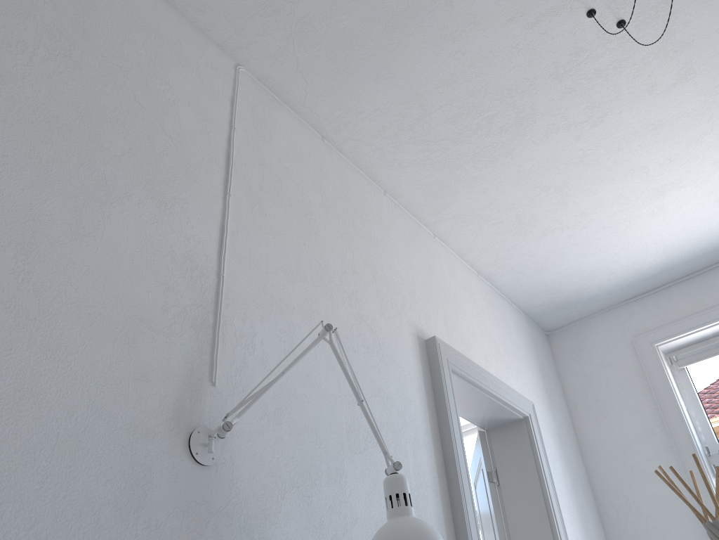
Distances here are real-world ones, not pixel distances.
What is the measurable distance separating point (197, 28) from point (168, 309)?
120 cm

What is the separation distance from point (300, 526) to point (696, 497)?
1.87m

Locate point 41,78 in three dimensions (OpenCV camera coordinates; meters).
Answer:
(-0.79, -0.49, 1.55)

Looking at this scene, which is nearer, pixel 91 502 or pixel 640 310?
pixel 91 502

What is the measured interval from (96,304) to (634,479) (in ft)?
10.3

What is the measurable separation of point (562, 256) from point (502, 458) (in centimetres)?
118

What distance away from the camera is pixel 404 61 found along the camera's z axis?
2.43 metres

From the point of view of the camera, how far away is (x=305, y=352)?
1720 mm

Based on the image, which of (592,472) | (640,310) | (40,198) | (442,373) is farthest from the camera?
(640,310)

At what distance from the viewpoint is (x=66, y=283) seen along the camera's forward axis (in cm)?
136

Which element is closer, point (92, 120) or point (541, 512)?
point (92, 120)

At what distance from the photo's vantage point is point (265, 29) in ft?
7.49

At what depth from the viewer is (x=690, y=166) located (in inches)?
119

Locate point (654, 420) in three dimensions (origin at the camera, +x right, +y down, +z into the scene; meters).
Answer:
(1.67, 0.82, 3.53)

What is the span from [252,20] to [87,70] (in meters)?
0.75

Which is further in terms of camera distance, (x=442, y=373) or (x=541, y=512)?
(x=541, y=512)

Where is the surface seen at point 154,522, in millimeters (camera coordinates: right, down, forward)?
(-422, 510, 1285)

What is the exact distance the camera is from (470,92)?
2.57 meters

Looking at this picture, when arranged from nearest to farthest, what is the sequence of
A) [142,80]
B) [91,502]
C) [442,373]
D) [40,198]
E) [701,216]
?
[91,502] < [40,198] < [142,80] < [442,373] < [701,216]

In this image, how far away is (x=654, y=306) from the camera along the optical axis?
3.82m

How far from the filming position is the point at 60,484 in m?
1.16

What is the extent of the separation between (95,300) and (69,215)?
0.22 meters

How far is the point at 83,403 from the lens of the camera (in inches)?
50.1
